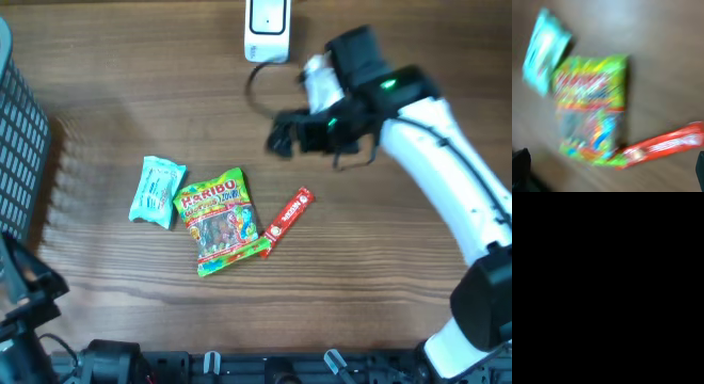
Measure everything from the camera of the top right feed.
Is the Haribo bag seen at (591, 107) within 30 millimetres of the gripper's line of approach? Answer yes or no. no
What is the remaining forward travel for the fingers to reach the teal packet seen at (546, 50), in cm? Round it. Close to 23 centimetres.
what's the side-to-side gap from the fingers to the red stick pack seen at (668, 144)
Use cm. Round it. That's 7 centimetres to the right.
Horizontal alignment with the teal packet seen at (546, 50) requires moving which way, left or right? My answer: left.
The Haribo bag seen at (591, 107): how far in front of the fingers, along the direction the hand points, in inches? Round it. 6 inches.
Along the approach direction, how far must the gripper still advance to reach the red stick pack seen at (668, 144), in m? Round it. Close to 0.11 metres.
